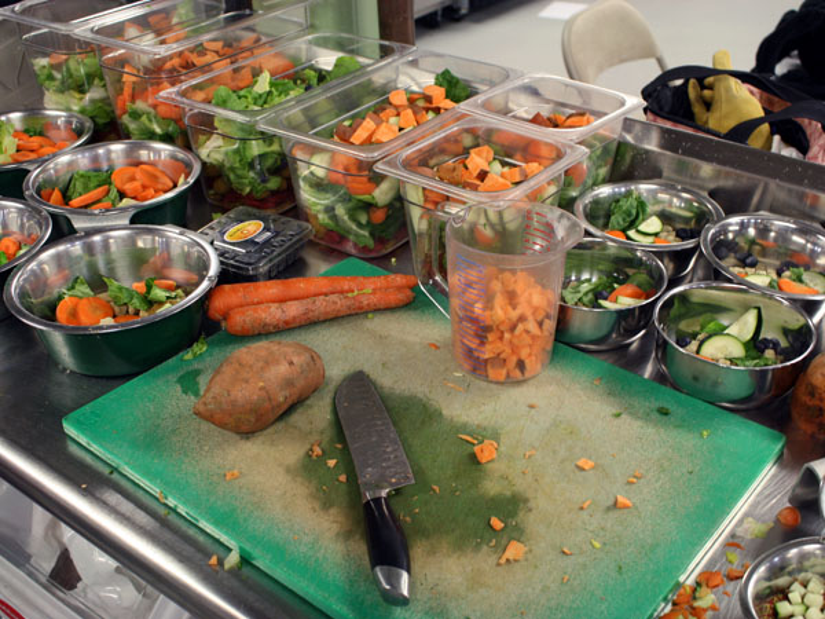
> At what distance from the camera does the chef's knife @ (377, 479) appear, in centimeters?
113.1
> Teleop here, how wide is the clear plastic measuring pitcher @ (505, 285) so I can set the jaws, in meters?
0.133
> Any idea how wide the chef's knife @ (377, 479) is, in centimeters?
5.3
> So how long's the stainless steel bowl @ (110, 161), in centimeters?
22.6
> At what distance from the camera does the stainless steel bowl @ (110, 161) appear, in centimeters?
154.3
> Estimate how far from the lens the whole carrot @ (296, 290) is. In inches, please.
53.2
